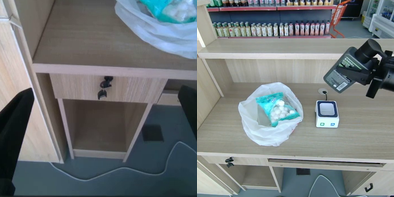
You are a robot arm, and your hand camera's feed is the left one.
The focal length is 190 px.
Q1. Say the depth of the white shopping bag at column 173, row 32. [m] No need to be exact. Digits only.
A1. 0.42

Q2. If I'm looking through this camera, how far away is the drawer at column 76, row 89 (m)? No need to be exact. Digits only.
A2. 0.50

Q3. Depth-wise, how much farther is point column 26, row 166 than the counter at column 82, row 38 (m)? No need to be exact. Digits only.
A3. 0.50

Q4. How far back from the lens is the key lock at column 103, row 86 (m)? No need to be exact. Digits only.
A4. 0.46

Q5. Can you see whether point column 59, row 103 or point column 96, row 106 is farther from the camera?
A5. point column 96, row 106

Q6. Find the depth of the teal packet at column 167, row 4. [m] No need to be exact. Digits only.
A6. 0.51

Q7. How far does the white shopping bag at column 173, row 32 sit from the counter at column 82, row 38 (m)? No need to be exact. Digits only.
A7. 0.21

